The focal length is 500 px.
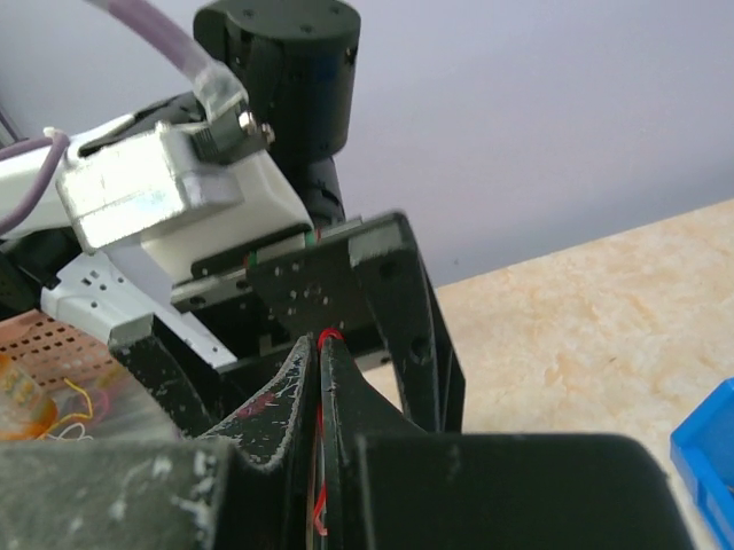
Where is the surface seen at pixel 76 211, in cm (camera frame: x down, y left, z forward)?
(-1.9, 8.6, 14.1)

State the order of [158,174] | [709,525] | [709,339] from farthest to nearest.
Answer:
[709,339] → [709,525] → [158,174]

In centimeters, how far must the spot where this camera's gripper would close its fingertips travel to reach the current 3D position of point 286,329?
5.5

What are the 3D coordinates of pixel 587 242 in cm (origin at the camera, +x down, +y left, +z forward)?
(-4.6, -30.9, 71.4)

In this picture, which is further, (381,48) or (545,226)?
(545,226)

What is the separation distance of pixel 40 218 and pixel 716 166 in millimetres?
825

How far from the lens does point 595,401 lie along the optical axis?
0.514 m

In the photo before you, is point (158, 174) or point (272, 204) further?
point (272, 204)

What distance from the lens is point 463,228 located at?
74.3 centimetres

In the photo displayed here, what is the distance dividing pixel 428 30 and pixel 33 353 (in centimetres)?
74.8

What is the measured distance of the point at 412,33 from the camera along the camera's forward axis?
0.593 m

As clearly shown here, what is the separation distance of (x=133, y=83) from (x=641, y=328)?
0.659 meters

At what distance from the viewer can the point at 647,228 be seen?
0.697 metres

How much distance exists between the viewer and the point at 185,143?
0.452 ft

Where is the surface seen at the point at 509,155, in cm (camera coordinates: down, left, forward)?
(-16.3, -19.3, 68.6)

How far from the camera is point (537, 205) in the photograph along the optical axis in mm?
731

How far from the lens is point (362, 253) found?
0.164 m

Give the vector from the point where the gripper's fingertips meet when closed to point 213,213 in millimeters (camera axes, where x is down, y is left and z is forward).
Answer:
(-42, 39, 17)

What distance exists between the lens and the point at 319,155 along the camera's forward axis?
22.6cm

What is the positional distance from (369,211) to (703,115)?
17.97 inches

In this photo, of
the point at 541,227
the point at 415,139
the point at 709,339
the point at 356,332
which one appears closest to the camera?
the point at 356,332

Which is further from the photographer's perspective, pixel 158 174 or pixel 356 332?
pixel 356 332

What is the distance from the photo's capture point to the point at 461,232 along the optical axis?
0.746m

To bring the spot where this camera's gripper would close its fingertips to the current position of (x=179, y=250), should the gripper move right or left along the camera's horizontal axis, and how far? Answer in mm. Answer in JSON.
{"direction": "left", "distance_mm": 57}

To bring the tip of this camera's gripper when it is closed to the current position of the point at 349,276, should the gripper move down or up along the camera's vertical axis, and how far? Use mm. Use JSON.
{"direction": "up", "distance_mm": 21}

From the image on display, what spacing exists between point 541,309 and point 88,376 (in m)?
0.706

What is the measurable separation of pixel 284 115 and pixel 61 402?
30.88 inches
